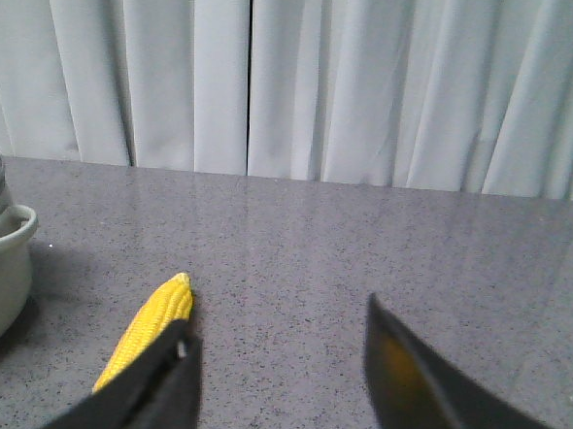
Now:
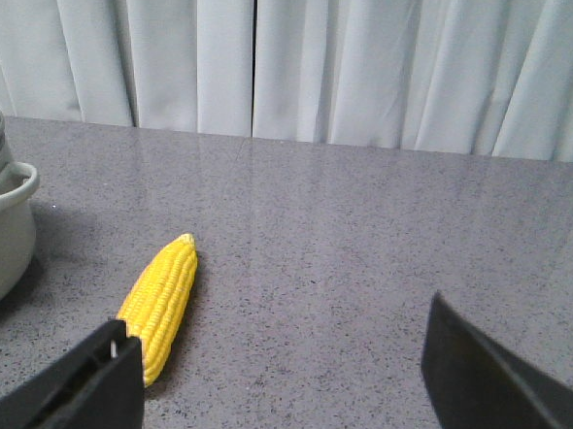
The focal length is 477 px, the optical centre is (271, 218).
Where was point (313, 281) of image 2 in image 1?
[307, 320]
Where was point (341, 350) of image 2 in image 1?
[336, 391]
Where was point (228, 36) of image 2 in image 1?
[224, 80]
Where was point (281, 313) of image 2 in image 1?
[275, 352]
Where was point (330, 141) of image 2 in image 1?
[323, 179]
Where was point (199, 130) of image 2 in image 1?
[195, 169]
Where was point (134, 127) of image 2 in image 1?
[131, 166]
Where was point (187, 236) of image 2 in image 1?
[183, 275]
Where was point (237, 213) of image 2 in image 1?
[232, 251]
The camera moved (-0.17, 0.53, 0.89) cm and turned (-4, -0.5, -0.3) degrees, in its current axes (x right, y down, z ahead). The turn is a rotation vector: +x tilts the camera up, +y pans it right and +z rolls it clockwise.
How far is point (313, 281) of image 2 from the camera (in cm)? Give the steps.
Same point in image 1: (307, 320)
Lens distortion: small
Without the rotation = (307, 320) rotated by (4, 0.5, 0.3) degrees = (310, 286)
Parallax in y = 286 - 281 = 5 px, too small to triangulate
Depth ~ 48.4 cm
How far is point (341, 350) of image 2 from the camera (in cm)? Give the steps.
Same point in image 1: (336, 391)
Lens distortion: small
Without the rotation = (336, 391) rotated by (4, 0.5, 0.3) degrees = (338, 355)
Parallax in y = 355 - 350 = 5 px, too small to triangulate
Depth ~ 40.8 cm
